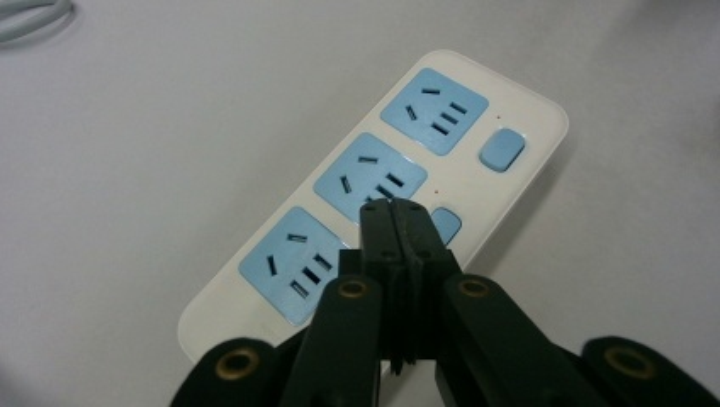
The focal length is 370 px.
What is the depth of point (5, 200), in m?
0.204
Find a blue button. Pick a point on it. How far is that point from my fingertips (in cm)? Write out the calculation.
Where the fingertips would meet: at (391, 228), depth ≈ 11.4 cm
Blue button: at (501, 150), depth ≈ 14.2 cm
Ahead = object depth − fingertip depth = 14.2 − 11.4 = 2.8 cm
Right of the fingertips ≈ 4.5 cm
Down from the fingertips ≈ -2.8 cm
Straight-line distance = √(ahead² + right² + down²) = √(2.8² + 4.5² + (-2.8)²) = 6.0 cm
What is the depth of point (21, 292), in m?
0.181
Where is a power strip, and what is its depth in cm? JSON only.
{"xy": [450, 146], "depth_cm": 14.8}
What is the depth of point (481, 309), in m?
0.065
